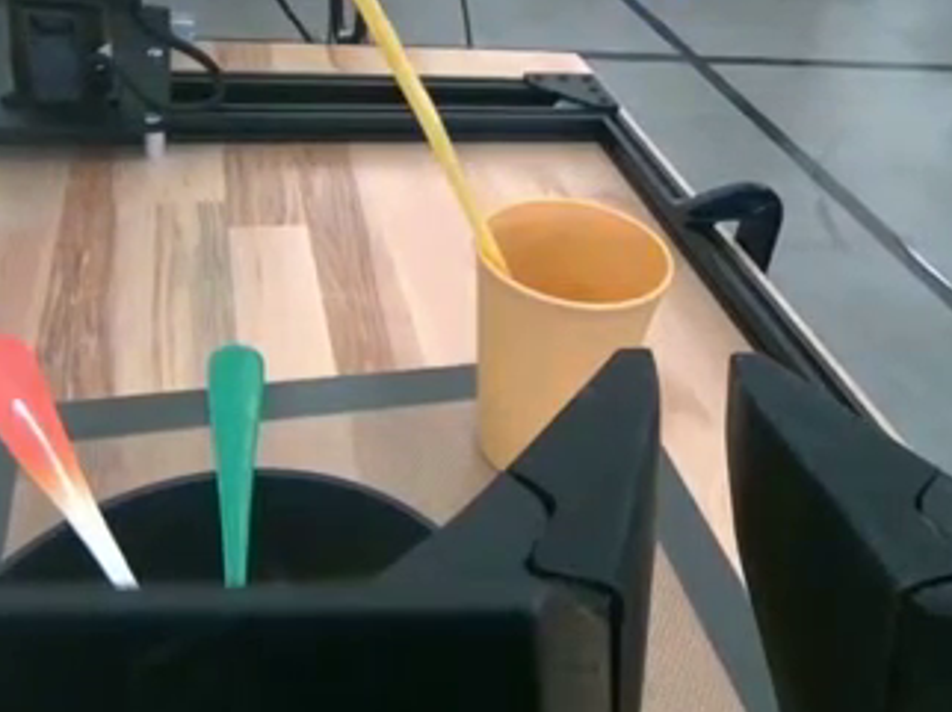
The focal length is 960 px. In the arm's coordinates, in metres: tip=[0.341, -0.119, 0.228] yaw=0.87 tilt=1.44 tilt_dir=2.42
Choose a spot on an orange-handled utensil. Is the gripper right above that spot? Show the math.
Orange-handled utensil: pixel (28, 426)
Spot straight below the gripper: below the picture
Offset right in the picture ≈ -0.151 m
Offset up in the picture ≈ 0.124 m
Picture right, in the arm's axes = (cos(yaw), sin(yaw)) = (cos(0.87), sin(0.87)) = (0.645, 0.764)
Picture up, in the arm's axes = (-sin(yaw), cos(yaw)) = (-0.764, 0.645)
Move = offset right * picture right + offset up * picture up = -0.151 * (0.645, 0.764) + 0.124 * (-0.764, 0.645) = (-0.192, -0.035) m
Target = tip + move = (0.341, -0.119) + (-0.192, -0.035) = (0.149, -0.154) m
Length of the move = sqrt((-0.192)^2 + (-0.035)^2) = 0.195 m
Lined up (within 0.02 m)? 0.195 >= 0.02, so no
